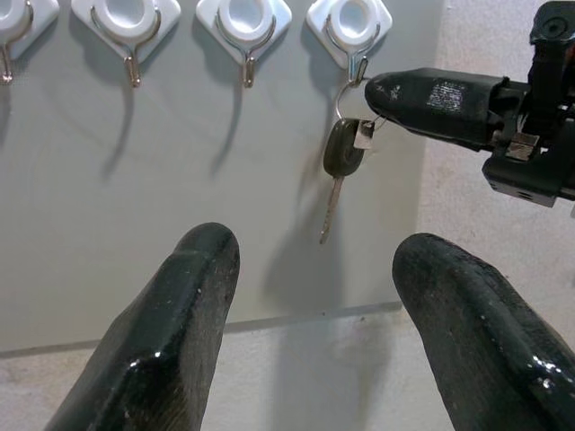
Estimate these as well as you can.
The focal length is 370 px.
So how far is the black-headed key at x=341, y=148 from the spot at x=520, y=334?
[A] 9 centimeters
[B] 15 centimeters
-> B
Compare the depth of the spot at x=520, y=334 and the black-headed key at x=341, y=148; which is closer to the camera?
[A] the spot at x=520, y=334
[B] the black-headed key at x=341, y=148
-> A
How far from the spot at x=361, y=378 is the spot at x=348, y=279?
[A] 5 centimeters
[B] 2 centimeters
[C] 10 centimeters
[D] 1 centimeter
-> C
The spot at x=464, y=28 and the spot at x=441, y=209: distance?
[A] 13 centimeters
[B] 8 centimeters
[C] 20 centimeters
[D] 5 centimeters
-> A
